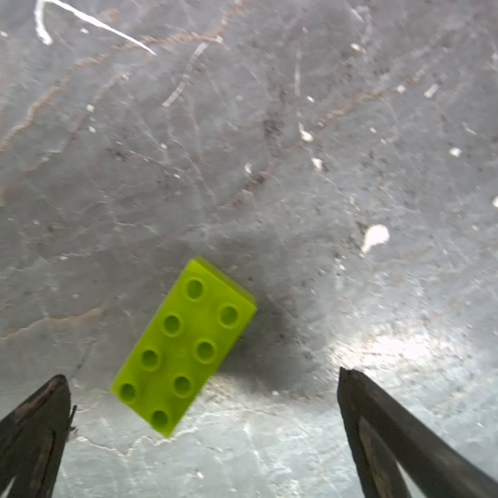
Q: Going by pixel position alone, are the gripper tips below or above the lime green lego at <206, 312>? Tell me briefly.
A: In the photo, the gripper tips are below the lime green lego at <206, 312>.
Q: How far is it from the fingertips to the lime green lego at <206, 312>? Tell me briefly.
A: 1.1 inches in a straight line.
